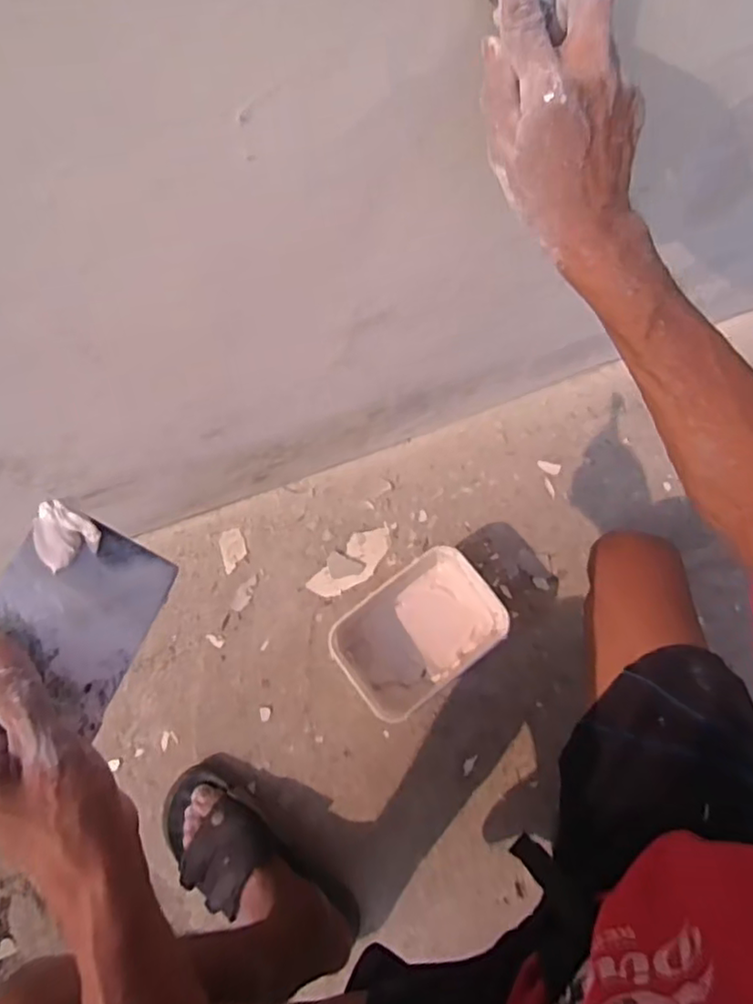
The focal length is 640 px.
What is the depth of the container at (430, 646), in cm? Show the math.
Edge pixels: (352, 685), (485, 580)
Real size ≈ 21.1 cm
Size in pixels = sqrt((485 - 352)^2 + (685 - 580)^2) = 169 px
Distance from the camera = focal length * real size / size in pixels = 640 * 21.1 / 169 = 79.9 cm
